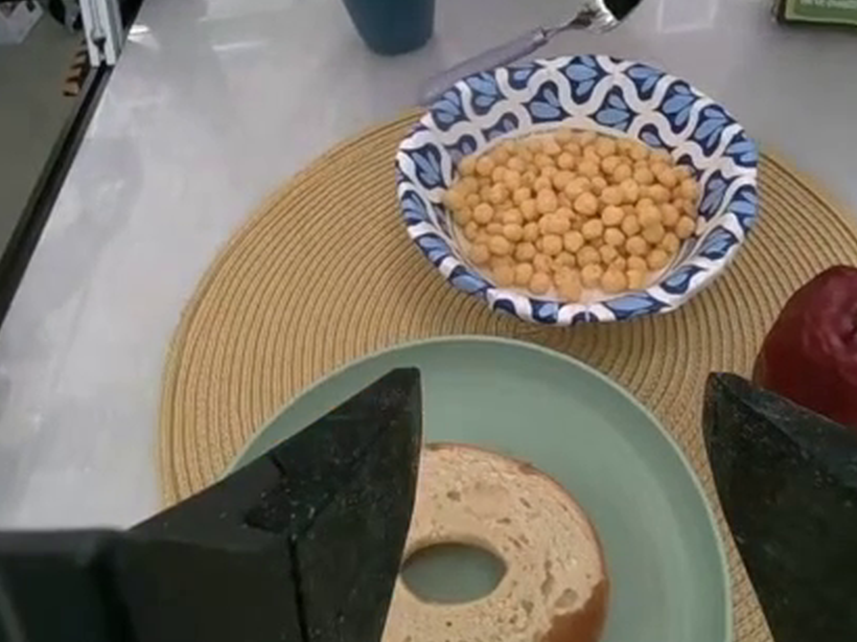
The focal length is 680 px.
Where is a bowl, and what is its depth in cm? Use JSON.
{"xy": [600, 93], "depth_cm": 38.9}
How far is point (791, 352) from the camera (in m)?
0.248
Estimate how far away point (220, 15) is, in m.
0.532
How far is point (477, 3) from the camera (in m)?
0.515
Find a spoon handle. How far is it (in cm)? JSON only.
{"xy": [525, 42], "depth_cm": 46.9}
